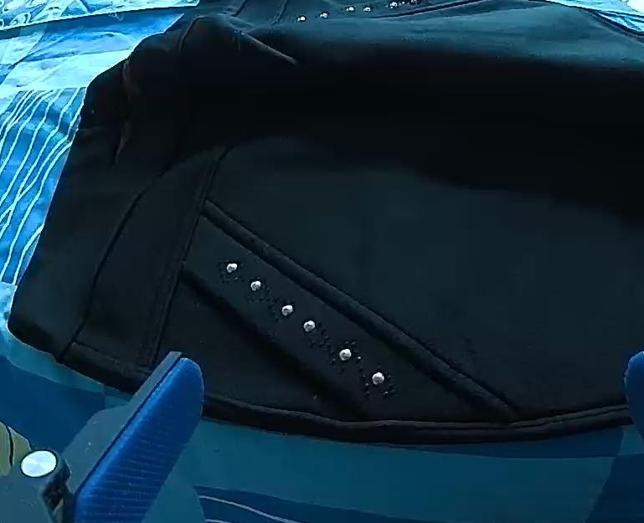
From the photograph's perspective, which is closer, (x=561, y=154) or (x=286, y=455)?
(x=286, y=455)

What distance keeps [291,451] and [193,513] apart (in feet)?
0.28

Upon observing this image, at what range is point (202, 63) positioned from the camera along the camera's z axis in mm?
261

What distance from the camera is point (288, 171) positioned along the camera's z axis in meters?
0.24

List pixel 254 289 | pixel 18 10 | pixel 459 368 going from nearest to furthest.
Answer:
1. pixel 459 368
2. pixel 254 289
3. pixel 18 10

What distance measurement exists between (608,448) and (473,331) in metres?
0.07

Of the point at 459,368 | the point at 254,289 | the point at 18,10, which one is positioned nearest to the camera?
the point at 459,368

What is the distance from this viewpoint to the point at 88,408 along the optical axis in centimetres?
22.1

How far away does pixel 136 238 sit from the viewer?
23.6cm

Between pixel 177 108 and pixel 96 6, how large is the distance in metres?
0.24

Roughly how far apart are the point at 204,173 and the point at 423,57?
0.12m

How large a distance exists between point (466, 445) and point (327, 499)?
68 millimetres

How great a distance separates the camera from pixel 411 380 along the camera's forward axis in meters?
0.18

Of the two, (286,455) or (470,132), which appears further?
(470,132)

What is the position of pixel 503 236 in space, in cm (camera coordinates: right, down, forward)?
(7.7, -1.0, 20.9)

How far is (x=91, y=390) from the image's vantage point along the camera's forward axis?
0.714 ft

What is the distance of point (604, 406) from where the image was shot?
0.550 feet

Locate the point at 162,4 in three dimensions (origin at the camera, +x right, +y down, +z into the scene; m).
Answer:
(-0.144, -0.210, 0.385)

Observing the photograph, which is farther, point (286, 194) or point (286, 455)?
point (286, 194)

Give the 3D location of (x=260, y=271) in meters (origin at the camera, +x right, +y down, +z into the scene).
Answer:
(-0.026, 0.004, 0.215)

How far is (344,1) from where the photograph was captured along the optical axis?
0.32 meters

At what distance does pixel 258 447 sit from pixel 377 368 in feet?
0.20

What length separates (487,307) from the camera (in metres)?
0.19
